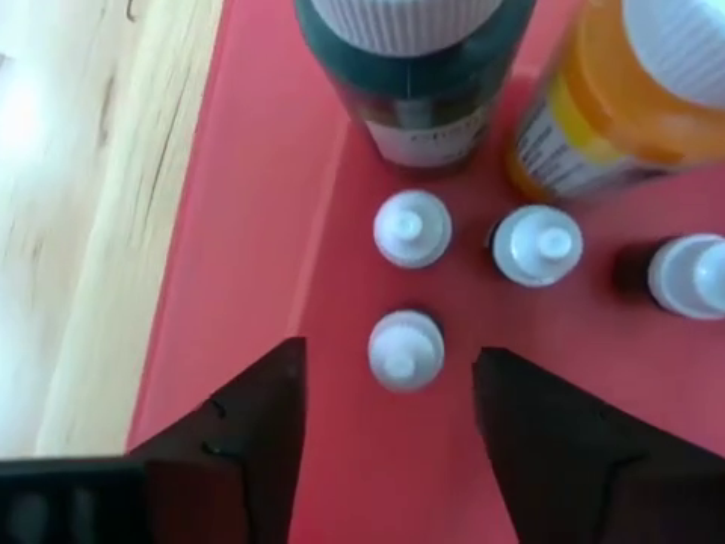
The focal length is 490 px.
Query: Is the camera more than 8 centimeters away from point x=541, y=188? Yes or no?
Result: Yes
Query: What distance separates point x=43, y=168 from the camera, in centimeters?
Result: Approx. 16.6 centimeters
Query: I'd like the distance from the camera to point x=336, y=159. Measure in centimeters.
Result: Approx. 14.7 centimeters
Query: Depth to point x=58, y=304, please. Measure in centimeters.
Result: Approx. 16.7 centimeters
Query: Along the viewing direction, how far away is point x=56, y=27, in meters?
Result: Approx. 0.163 meters
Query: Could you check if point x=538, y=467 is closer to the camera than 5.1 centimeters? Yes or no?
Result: No
